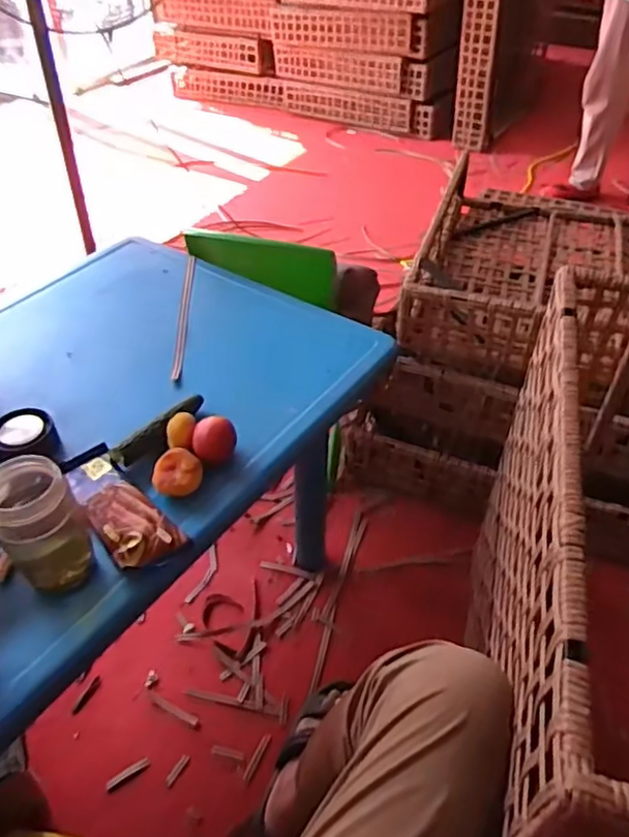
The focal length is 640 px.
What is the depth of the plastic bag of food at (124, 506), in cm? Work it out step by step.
Edges: (85, 452), (158, 563)
True span ≈ 14.7 cm
Apparent span = √((158 - 85)² + (563 - 452)²) = 133 px
Depth = focal length · true span / apparent span = 640 · 14.7 / 133 = 70.7 cm
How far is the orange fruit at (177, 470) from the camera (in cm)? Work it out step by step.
Edges: (152, 473), (203, 473)
True span ≈ 5.9 cm
Apparent span = 203 - 152 = 51 px
Depth = focal length · true span / apparent span = 640 · 5.9 / 51 = 74.0 cm
